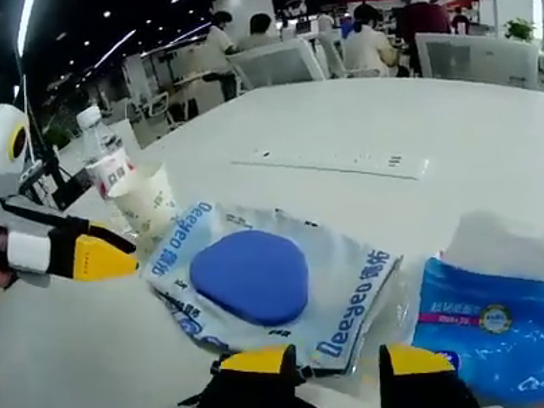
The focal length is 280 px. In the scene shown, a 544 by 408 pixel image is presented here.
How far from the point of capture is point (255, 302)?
204 mm

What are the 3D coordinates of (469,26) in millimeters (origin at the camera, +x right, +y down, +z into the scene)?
(3006, -3046, 3166)

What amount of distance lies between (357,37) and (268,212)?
2313mm

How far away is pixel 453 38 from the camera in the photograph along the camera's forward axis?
695mm

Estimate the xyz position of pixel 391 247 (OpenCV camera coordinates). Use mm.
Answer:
(99, 36, 223)

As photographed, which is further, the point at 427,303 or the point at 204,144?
the point at 204,144

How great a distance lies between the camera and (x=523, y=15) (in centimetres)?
238.0

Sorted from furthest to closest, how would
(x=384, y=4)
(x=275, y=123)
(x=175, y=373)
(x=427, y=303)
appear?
1. (x=384, y=4)
2. (x=275, y=123)
3. (x=175, y=373)
4. (x=427, y=303)

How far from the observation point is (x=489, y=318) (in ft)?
0.372

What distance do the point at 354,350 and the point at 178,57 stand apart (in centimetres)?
513.0

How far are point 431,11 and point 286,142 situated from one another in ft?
7.406

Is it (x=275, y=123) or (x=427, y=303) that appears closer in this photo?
(x=427, y=303)

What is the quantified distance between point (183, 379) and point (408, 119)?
1.648 feet

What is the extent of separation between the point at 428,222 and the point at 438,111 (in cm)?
35.5

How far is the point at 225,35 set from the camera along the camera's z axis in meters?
2.968

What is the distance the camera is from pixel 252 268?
0.230 metres

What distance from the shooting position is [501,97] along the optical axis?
1.596 ft

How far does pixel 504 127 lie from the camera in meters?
0.354

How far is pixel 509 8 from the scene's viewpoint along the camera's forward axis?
2432 mm

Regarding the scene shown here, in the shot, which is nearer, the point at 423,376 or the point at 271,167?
the point at 423,376

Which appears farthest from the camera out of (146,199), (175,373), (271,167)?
(271,167)

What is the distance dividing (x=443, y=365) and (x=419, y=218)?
0.629ft

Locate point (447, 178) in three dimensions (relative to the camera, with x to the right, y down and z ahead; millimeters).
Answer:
(197, -32, 279)
